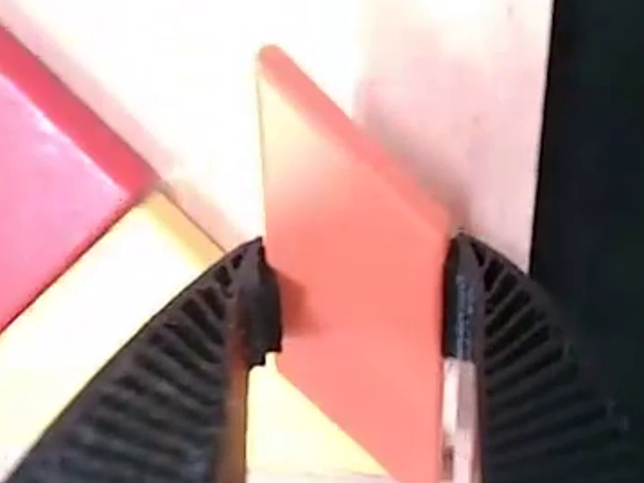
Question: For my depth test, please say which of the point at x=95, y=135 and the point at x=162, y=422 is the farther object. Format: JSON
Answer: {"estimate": "point at x=95, y=135"}

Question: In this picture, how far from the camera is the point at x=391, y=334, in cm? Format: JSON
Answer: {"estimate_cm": 12.7}

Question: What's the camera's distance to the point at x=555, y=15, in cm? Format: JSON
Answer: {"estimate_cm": 11.9}

